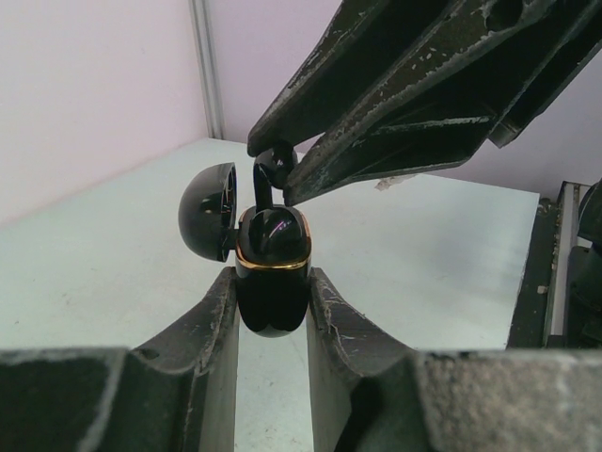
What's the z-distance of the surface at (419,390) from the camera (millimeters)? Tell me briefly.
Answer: It's 40 mm away.
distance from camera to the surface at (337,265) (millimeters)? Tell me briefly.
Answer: 500 mm.
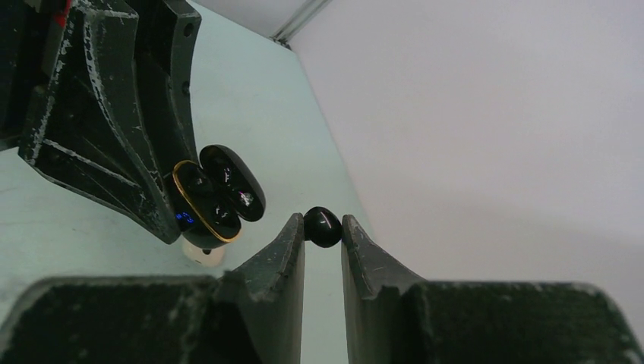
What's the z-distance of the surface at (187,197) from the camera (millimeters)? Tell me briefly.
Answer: It's 175 mm away.
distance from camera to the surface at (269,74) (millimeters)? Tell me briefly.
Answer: 761 mm.
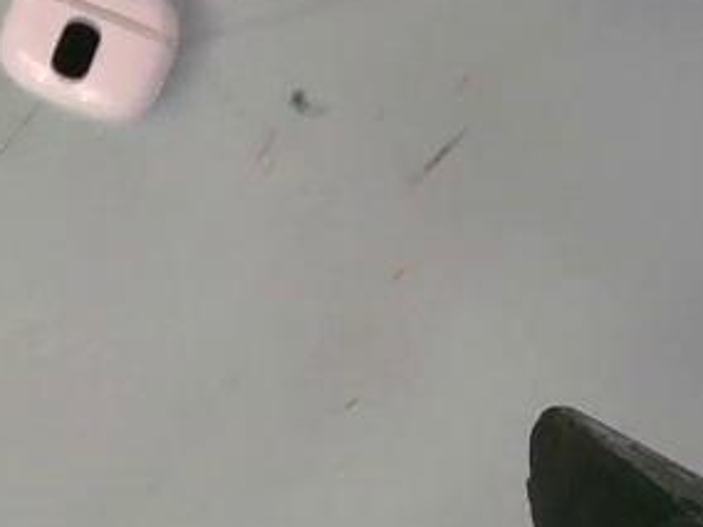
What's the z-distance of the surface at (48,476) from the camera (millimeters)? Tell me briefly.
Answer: It's 338 mm away.
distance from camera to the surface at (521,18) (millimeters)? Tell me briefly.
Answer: 357 mm.
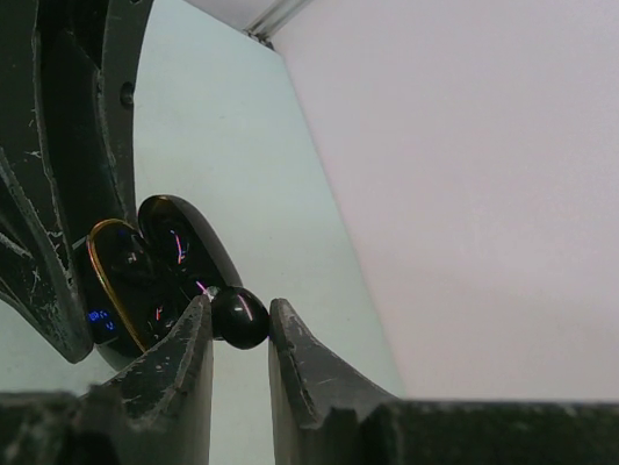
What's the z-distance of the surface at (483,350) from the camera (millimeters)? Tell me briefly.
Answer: It's 702 mm away.
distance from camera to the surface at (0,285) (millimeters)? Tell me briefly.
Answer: 152 mm.
